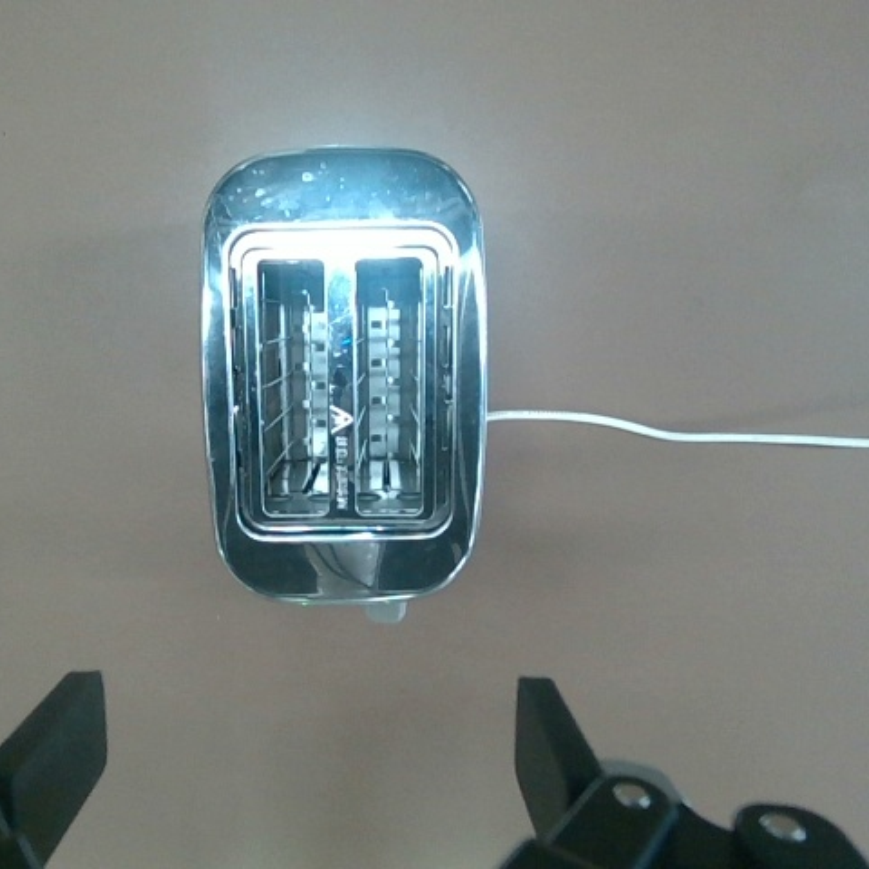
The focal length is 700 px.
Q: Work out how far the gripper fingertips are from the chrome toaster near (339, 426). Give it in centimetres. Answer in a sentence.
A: Measured at the fingertips, my distance to the chrome toaster near (339, 426) is 22.7 cm.
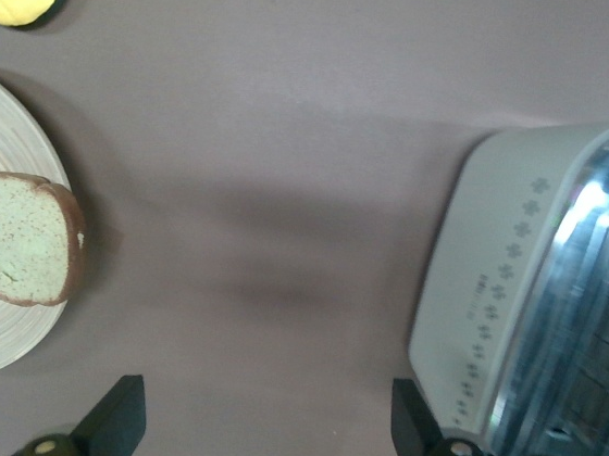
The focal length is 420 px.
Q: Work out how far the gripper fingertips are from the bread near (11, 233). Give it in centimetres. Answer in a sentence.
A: Measured at the fingertips, my distance to the bread near (11, 233) is 30.1 cm.
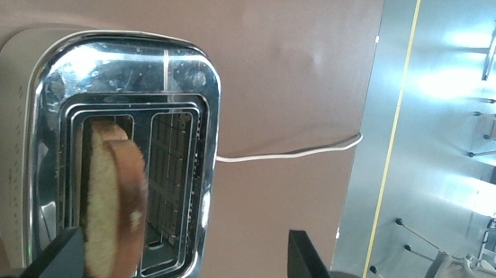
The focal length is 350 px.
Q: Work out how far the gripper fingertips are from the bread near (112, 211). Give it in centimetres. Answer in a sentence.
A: Measured at the fingertips, my distance to the bread near (112, 211) is 7.6 cm.
